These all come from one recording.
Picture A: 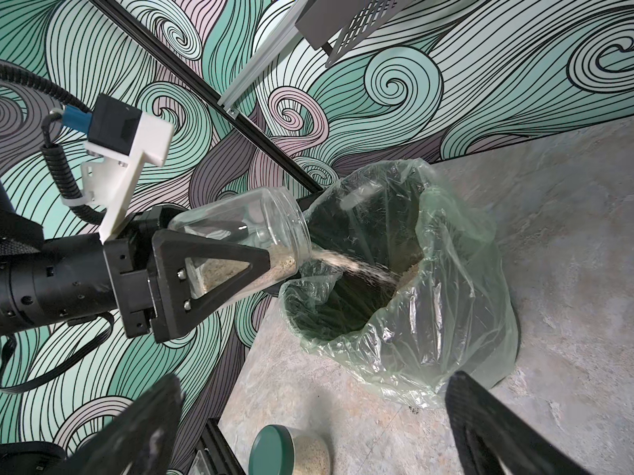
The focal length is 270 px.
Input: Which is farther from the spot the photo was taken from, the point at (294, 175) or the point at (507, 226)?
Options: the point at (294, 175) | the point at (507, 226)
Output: the point at (294, 175)
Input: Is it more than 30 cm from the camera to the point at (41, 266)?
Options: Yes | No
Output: No
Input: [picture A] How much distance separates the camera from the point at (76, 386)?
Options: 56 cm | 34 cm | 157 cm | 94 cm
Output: 56 cm
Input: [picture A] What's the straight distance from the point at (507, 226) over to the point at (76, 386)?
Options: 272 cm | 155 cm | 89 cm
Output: 89 cm
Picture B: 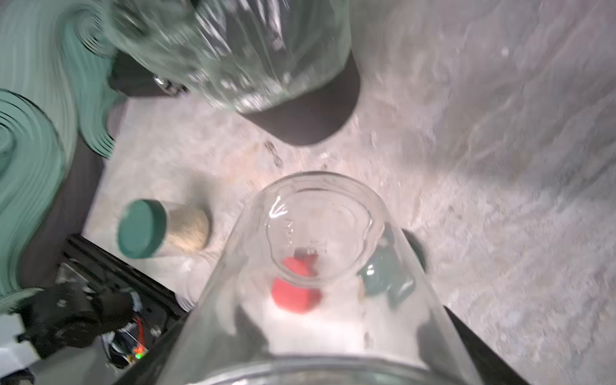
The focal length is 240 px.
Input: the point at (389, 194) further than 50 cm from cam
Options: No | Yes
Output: No
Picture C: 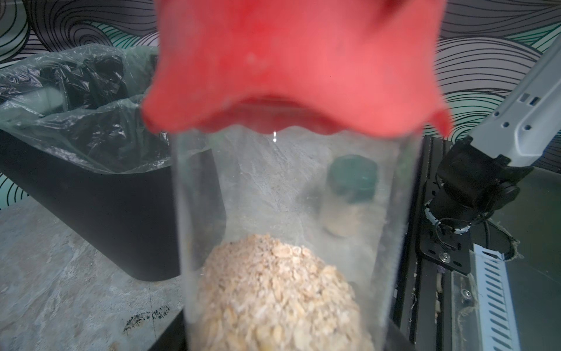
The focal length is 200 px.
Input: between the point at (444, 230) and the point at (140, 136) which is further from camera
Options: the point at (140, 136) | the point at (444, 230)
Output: the point at (444, 230)
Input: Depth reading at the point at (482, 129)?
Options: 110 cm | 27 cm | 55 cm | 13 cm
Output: 27 cm
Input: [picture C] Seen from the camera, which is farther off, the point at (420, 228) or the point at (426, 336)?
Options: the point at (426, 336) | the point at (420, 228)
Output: the point at (420, 228)
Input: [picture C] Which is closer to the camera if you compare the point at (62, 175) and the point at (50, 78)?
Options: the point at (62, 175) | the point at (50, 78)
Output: the point at (62, 175)
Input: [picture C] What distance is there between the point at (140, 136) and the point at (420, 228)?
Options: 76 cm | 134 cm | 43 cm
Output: 43 cm
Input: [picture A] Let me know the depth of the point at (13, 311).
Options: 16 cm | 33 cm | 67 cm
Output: 16 cm
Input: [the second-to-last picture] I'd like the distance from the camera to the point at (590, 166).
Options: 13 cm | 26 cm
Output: 26 cm
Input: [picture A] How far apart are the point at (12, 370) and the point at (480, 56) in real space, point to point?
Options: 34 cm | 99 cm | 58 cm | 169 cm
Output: 99 cm
